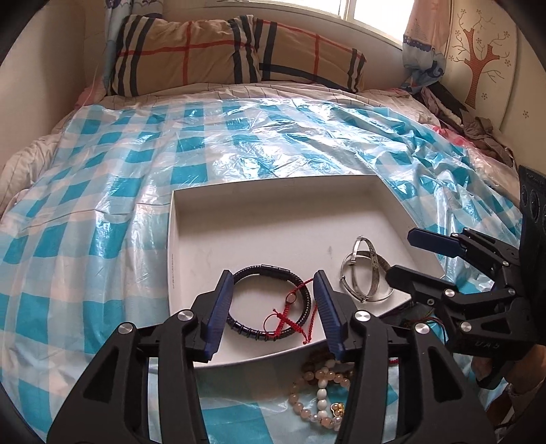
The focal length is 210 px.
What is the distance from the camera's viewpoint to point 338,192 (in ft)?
0.94

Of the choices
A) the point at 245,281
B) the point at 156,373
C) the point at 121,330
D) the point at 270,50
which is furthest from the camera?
the point at 270,50

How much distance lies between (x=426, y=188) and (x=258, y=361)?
40.5 cm

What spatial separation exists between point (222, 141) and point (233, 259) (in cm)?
26.9

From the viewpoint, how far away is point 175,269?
17.5 centimetres

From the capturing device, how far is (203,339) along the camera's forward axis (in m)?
0.07

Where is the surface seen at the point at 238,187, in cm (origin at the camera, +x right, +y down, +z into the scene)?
(-3.9, -4.1, 23.9)

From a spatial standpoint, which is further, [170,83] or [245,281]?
[170,83]

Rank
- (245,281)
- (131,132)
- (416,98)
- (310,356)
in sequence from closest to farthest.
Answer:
(310,356)
(245,281)
(131,132)
(416,98)

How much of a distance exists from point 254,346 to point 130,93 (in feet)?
3.04

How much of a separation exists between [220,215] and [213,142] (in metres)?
0.21

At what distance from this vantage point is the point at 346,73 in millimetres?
802

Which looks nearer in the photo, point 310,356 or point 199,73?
point 310,356

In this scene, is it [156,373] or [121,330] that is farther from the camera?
[156,373]

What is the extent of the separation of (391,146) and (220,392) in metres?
0.57

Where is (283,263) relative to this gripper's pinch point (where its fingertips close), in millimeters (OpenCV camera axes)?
(12, 7, 83)

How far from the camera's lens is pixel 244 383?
13.0cm

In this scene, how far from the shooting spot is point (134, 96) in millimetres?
593

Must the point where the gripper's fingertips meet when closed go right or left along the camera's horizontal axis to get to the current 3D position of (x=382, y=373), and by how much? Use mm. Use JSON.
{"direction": "right", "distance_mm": 34}

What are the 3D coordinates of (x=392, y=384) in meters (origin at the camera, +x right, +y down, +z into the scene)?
(0.109, 0.145, 0.123)

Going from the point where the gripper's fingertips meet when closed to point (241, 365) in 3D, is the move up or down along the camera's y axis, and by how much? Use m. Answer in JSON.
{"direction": "down", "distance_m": 0.081}

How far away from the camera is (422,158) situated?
1.433 feet

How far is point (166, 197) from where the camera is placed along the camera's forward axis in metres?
0.26

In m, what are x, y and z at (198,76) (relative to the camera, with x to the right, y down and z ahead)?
(-0.281, -0.560, 0.629)

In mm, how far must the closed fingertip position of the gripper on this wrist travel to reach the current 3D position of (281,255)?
90

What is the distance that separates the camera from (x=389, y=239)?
25.4 cm

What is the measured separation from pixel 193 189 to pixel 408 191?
0.33 metres
